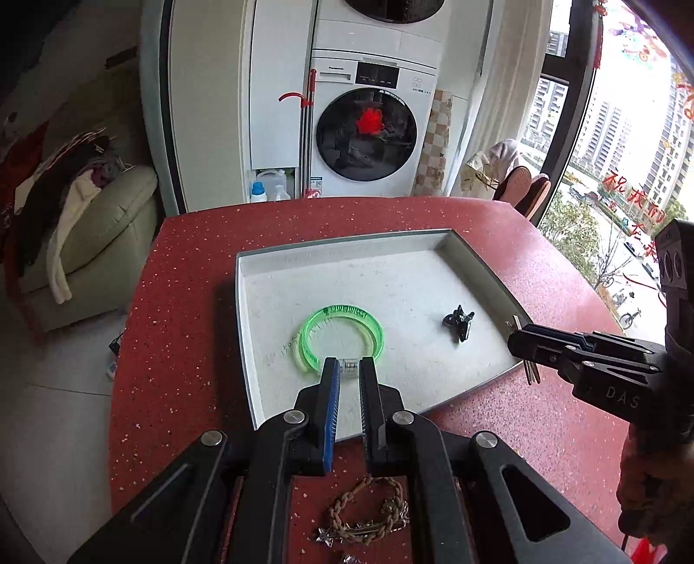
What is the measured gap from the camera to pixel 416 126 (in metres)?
1.095

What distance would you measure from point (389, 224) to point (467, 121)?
4.621ft

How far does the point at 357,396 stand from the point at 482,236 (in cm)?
36.7

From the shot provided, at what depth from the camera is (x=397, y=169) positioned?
49.86 inches

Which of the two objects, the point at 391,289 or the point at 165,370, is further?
the point at 391,289

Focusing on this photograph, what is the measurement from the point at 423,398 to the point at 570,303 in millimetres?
336

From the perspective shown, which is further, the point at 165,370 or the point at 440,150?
the point at 440,150

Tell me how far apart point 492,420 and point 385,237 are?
24.1cm

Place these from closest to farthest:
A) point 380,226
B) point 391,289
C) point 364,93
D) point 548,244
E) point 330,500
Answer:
1. point 330,500
2. point 391,289
3. point 380,226
4. point 548,244
5. point 364,93

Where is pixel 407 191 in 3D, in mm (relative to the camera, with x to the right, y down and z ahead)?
(323, -586, 1382)

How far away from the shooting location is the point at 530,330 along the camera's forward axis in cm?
16.6

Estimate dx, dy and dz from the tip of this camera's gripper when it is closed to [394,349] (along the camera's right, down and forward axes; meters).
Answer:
(0.042, 0.015, 0.118)

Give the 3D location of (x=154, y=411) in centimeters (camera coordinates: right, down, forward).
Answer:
(-17.6, 10.3, 17.8)

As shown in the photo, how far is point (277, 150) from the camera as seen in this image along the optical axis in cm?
110.6

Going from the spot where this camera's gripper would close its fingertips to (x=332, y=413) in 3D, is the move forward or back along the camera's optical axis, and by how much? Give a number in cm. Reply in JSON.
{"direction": "back", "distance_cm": 4.8}

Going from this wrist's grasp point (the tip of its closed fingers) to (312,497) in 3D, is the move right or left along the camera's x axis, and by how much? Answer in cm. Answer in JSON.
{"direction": "left", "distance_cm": 2.7}

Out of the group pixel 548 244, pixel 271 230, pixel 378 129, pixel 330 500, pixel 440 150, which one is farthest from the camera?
pixel 440 150

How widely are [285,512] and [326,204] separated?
441 mm

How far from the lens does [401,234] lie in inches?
13.09

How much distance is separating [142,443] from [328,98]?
1260 millimetres

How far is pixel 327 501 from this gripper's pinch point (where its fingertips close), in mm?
119

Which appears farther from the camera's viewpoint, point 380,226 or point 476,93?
point 476,93

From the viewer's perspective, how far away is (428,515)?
1.57 inches

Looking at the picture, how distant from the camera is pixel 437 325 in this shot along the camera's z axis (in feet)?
0.901

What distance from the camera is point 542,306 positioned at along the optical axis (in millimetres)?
322

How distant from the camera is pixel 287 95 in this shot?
74.8 centimetres

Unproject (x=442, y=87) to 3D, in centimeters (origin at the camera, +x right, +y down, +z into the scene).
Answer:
(49.5, -111.2, 104.0)
